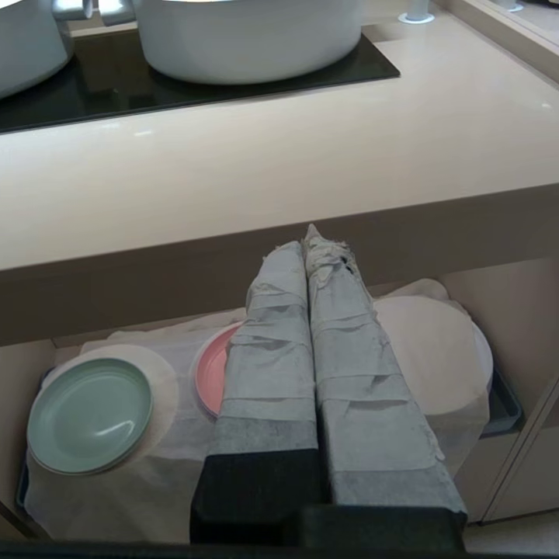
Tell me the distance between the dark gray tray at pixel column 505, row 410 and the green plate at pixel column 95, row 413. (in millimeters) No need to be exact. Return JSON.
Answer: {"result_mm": 646}
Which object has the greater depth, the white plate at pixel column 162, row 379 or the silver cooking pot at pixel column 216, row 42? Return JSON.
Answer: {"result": "white plate"}
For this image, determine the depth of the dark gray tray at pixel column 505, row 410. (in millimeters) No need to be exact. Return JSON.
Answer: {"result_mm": 779}
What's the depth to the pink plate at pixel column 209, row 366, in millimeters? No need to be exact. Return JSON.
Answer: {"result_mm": 816}
